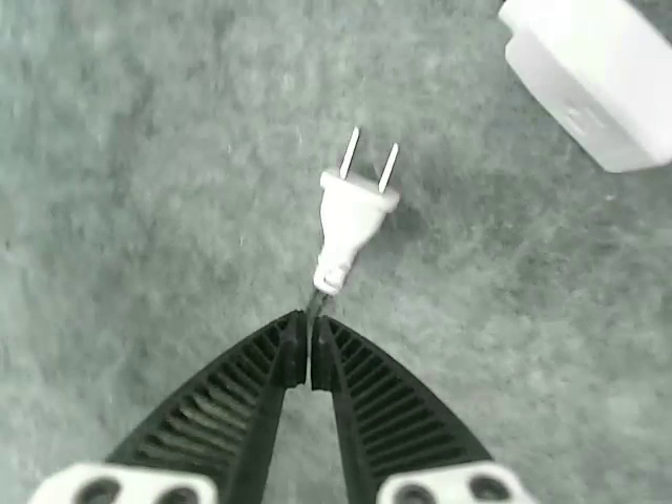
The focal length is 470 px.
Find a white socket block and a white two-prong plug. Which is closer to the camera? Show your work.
White socket block: at (599, 74), depth ≈ 11.4 cm
White two-prong plug: at (357, 215), depth ≈ 14.6 cm
Compare the depths: 11.4 < 14.6
Closer: white socket block
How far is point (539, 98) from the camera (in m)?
0.141
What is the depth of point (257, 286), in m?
0.166
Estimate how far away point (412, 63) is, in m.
0.147
